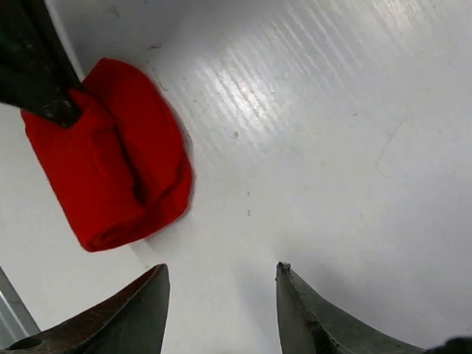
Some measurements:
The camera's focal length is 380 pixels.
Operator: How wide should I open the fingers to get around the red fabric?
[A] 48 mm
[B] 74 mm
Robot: B
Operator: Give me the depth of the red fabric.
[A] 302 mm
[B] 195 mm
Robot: B
